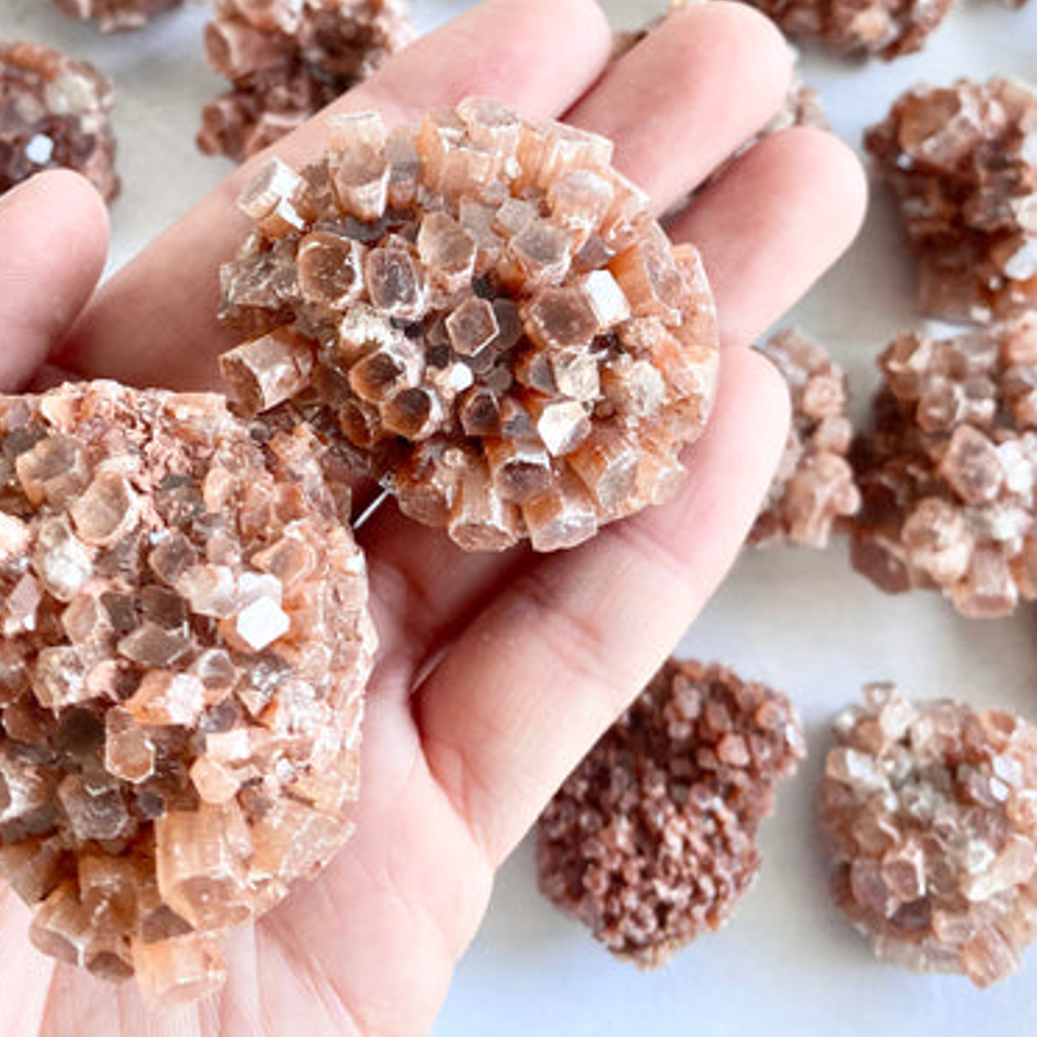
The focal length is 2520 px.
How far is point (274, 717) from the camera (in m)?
0.231
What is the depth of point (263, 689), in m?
0.231
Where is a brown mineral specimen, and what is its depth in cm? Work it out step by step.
Pixel: (124, 667)
Edges: (68, 388), (190, 996)
Size in pixels = √((190 - 68)² + (996 - 388)²) = 620 px
Actual size ≈ 5.7 cm
Depth = focal length · actual size / size in pixels = 2520 · 5.7 / 620 = 23.2 cm
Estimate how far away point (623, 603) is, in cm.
27.2
